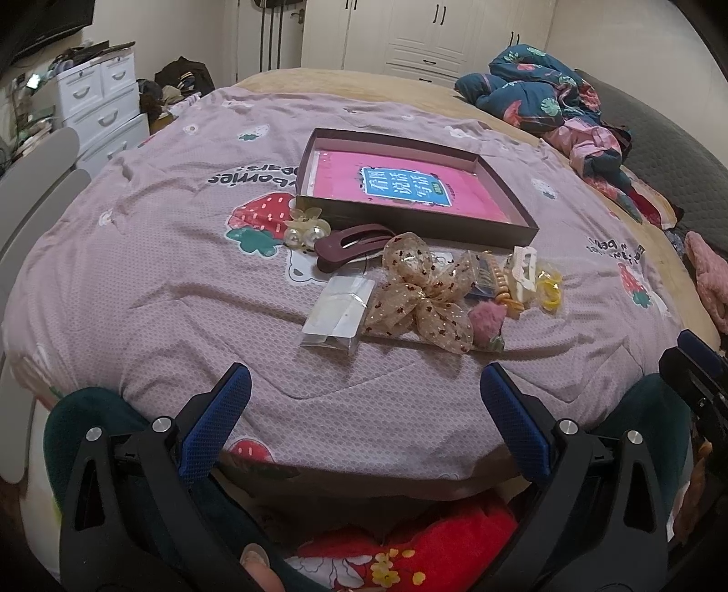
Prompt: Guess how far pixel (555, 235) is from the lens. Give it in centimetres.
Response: 37.1 centimetres

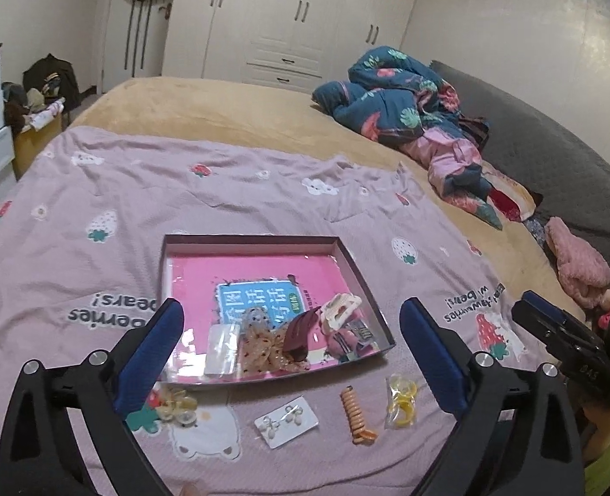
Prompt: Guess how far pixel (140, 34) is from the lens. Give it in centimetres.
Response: 185.1 centimetres

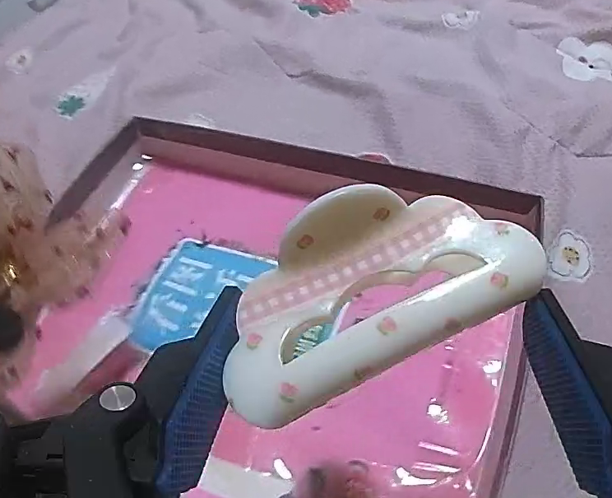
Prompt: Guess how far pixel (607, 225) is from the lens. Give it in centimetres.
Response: 28.1 centimetres

